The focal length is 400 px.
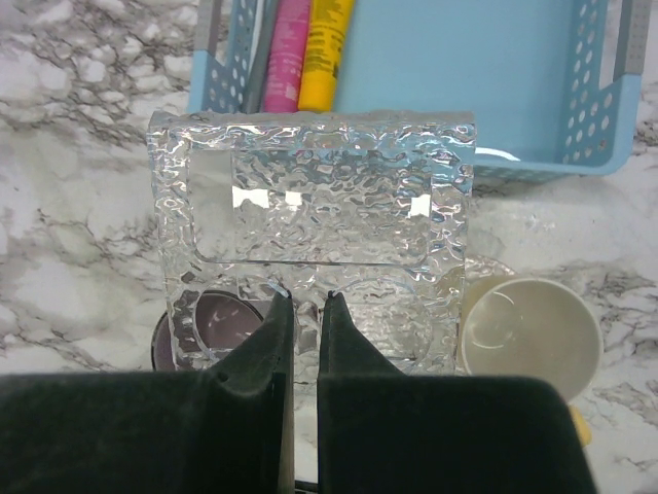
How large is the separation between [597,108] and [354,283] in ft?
0.831

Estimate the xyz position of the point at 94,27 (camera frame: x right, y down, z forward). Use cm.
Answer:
(-23.2, -21.6, 38.7)

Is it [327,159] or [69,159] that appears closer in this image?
[327,159]

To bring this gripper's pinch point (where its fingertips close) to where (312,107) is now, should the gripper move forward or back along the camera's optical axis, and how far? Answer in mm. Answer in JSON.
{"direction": "forward", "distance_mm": 182}

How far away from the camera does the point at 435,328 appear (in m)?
0.143

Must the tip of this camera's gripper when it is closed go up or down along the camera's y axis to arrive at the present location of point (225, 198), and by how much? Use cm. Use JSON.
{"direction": "up", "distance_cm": 3.7}

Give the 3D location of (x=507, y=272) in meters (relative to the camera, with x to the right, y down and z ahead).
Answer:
(0.148, 0.019, 0.338)

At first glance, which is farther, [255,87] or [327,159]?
[255,87]

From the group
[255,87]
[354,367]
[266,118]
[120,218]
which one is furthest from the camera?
[120,218]

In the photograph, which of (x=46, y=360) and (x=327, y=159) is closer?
(x=327, y=159)

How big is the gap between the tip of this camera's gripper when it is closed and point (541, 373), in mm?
200

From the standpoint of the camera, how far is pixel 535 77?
33.4 centimetres

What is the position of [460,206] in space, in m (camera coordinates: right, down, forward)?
(0.041, -0.014, 0.128)

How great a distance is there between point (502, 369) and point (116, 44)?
462 millimetres

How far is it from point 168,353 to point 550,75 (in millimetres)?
374

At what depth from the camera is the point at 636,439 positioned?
32.6cm

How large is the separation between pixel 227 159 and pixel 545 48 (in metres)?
0.326

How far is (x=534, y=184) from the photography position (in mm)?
336

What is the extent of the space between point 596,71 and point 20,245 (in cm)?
52.6

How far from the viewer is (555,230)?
1.095 ft

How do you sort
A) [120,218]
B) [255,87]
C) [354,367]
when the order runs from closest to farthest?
[354,367], [255,87], [120,218]

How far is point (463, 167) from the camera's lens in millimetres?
123

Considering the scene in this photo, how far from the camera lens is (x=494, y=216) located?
0.340 meters

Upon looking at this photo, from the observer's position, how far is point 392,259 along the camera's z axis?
0.447 ft

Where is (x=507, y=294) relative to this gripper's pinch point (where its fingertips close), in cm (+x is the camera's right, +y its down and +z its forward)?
(15.1, 1.8, 18.3)

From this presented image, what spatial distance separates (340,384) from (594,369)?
0.823ft

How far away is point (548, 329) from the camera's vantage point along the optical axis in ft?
0.919
